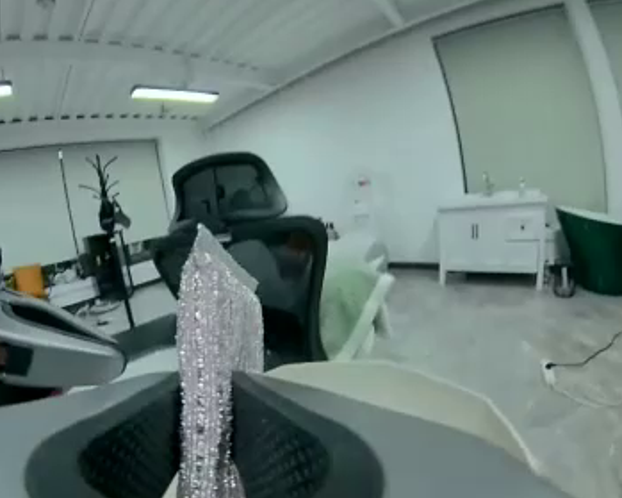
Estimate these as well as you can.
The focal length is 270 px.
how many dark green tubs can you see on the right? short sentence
There is one dark green tub.

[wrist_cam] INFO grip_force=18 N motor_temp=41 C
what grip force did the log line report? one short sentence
The logged grip force was 18 N.

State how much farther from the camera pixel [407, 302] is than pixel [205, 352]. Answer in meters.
2.47 meters

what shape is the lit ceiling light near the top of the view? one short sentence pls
It's a long, thin rectangle.

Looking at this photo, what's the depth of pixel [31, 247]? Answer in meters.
2.33 meters

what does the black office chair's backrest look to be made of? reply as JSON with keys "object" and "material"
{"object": "office chair backrest", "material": "mesh"}

